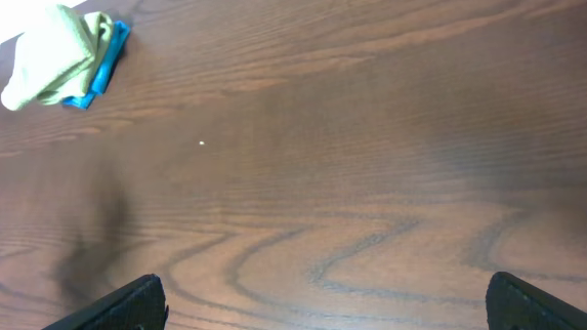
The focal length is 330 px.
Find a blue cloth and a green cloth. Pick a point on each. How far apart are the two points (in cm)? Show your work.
Blue cloth: at (81, 102), depth ≈ 55.6 cm
Green cloth: at (63, 46), depth ≈ 51.8 cm
Offset in the image plane ≈ 8.0 cm
Depth offset = 55.6 - 51.8 = 3.8 cm
Straight-line distance = sqrt(offset in the image plane^2 + depth offset^2) = sqrt(8.0^2 + 3.8^2) = 8.9 cm
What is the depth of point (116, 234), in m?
0.442
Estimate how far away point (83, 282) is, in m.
0.440
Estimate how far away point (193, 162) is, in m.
0.424
